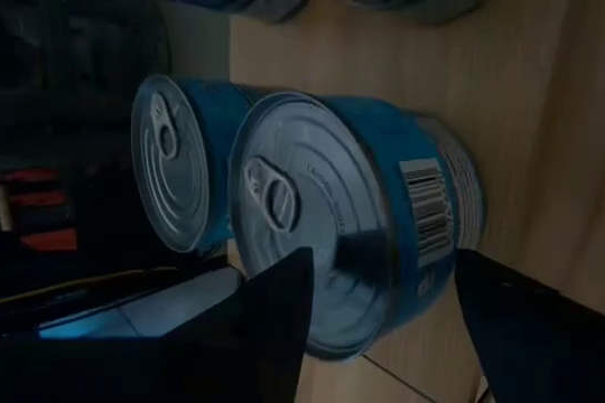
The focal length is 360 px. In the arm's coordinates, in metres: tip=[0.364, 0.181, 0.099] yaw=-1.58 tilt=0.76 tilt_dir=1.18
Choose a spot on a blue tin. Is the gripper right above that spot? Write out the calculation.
Blue tin: at (345, 218)
Where the gripper would land: (391, 267)
Error right in the image ~ -0.008 m
Error up in the image ~ 0.016 m
Image right, in the arm's axes = (cos(yaw), sin(yaw)) = (cos(-1.58), sin(-1.58)) = (-0.009, -1.000)
Image up, in the arm's axes = (-sin(yaw), cos(yaw)) = (1.000, -0.009)
Move = error right * image right + error up * image up = -0.008 * (-0.009, -1.000) + 0.016 * (1.000, -0.009) = (0.016, 0.008) m
New position = tip + move = (0.364, 0.181) + (0.016, 0.008) = (0.380, 0.189) m
Length of the move = sqrt(0.016**2 + 0.008**2) = 0.018 m
Lined up (within 0.02 m)? 0.018 < 0.02, so yes
